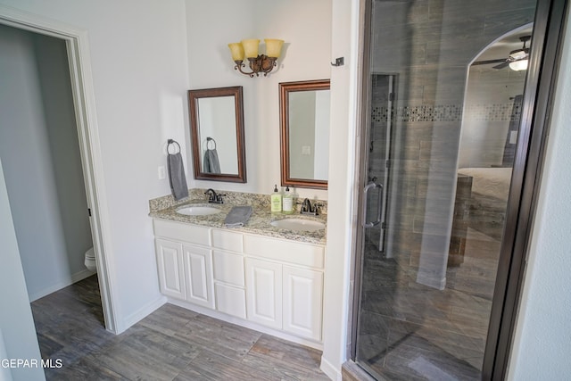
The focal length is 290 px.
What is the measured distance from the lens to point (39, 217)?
266 centimetres

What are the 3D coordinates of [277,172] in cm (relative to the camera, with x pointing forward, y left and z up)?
(245, 7, 15)

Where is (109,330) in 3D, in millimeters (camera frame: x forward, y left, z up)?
(2236, 1364, -1084)

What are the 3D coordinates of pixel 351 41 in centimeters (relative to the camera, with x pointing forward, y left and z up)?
(140, -32, 72)

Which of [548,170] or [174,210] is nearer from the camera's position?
[548,170]

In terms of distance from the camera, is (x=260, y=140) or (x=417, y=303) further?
(x=260, y=140)

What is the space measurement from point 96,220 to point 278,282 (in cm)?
136

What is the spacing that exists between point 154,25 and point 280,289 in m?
2.26

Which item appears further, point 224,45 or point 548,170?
point 224,45

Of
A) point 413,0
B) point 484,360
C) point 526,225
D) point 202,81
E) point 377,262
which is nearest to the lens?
point 526,225

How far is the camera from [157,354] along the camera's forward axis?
201 cm

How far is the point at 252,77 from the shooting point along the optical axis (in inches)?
92.7

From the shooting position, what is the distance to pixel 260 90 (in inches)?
92.8

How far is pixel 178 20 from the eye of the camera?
249 cm

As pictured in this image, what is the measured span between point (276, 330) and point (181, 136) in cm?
187

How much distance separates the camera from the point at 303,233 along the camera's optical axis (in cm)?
190

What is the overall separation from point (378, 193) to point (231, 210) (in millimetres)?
1183

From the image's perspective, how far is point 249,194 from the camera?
103 inches

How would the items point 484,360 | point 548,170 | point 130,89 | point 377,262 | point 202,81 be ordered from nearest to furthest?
point 548,170, point 484,360, point 377,262, point 130,89, point 202,81

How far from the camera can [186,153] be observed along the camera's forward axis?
2762 mm

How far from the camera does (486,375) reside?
1.23 m

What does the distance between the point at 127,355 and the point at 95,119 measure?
163 cm

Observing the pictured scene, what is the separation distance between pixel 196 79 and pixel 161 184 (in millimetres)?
988
